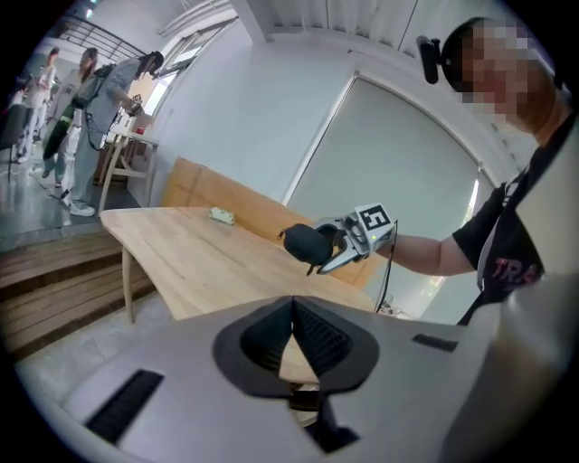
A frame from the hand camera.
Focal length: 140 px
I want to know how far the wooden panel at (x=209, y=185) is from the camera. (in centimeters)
approximately 100 centimeters
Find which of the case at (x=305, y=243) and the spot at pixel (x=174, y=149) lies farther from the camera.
the spot at pixel (x=174, y=149)
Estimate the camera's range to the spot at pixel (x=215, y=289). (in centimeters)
approximately 35 centimeters
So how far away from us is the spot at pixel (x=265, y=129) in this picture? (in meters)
approximately 0.93 meters
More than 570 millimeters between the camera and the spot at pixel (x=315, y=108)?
yes
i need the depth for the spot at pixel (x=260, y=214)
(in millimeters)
approximately 957 millimeters
